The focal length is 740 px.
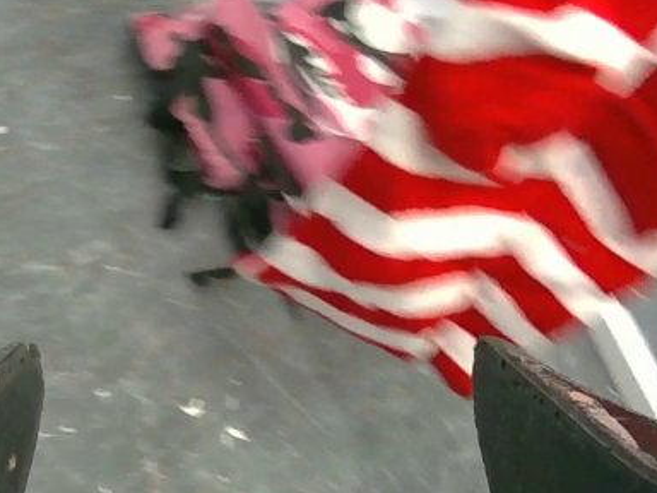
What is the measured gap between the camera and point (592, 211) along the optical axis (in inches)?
9.90

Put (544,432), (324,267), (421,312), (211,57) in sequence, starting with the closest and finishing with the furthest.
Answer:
(544,432) → (324,267) → (421,312) → (211,57)

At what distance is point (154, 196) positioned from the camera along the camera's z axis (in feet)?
1.470

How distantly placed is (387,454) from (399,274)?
0.205 metres

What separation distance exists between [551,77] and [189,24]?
0.392 meters

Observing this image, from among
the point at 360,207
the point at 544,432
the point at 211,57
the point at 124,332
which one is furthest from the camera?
the point at 211,57

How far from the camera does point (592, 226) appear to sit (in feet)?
0.830

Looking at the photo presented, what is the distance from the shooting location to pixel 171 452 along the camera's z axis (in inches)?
13.51

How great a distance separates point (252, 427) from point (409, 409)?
4.20 inches

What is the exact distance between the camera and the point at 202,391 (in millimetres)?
375

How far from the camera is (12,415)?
4.94 inches

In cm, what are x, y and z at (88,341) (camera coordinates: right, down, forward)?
(-12.1, 4.8, 35.9)

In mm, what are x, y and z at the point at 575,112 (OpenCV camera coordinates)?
(64, -35, 201)

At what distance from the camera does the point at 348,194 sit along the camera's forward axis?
0.696 ft

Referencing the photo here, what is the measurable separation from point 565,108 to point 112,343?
0.255 metres

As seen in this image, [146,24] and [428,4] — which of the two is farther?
[428,4]

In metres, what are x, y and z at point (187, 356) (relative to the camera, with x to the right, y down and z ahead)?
(-0.075, 0.058, 0.383)

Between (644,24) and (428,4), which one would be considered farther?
(428,4)

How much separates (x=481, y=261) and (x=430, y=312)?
26 mm

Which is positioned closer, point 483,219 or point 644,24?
point 644,24

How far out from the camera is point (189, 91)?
0.485 metres

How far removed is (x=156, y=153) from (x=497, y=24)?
338 mm

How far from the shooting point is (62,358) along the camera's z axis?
0.346 m
